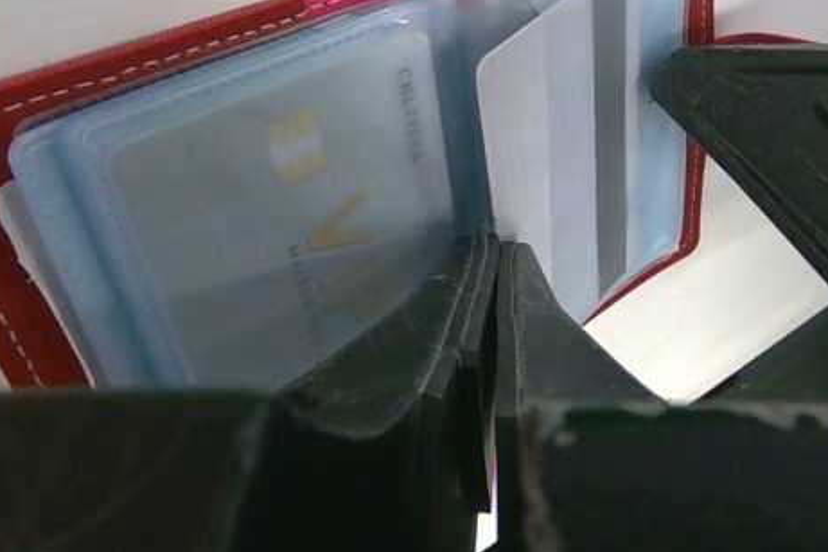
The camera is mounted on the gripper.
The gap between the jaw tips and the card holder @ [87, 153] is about 0.07 meters.
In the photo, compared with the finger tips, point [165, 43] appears higher.
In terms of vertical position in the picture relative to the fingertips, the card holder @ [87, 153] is further up.
